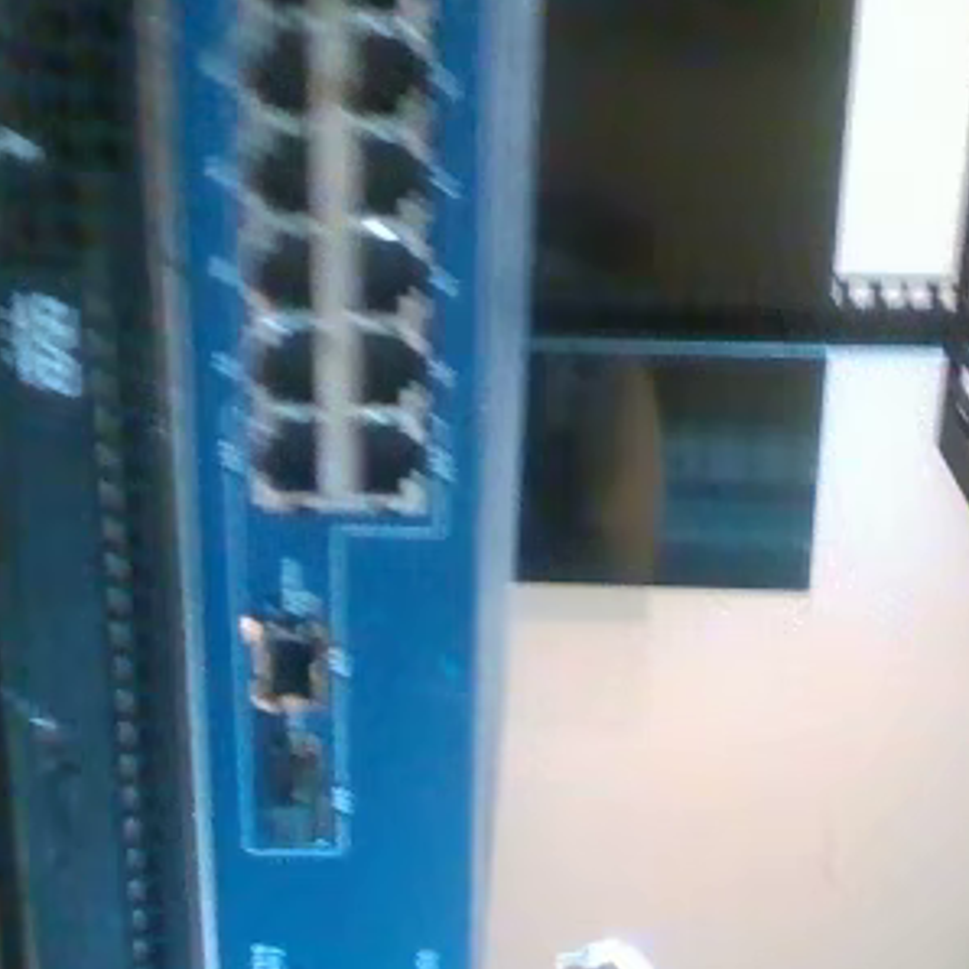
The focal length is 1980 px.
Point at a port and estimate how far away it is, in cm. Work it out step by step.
Position in the image: (287, 648)
Edge pixels: (284, 616), (284, 713)
Apparent size = 713 − 616 = 97 px
Actual size ≈ 1.6 cm
Depth = focal length × actual size ÷ apparent size = 1980 × 1.6 ÷ 97 = 32.7 cm
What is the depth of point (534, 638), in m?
2.95
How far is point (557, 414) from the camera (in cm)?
277.8
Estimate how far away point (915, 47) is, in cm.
242.1
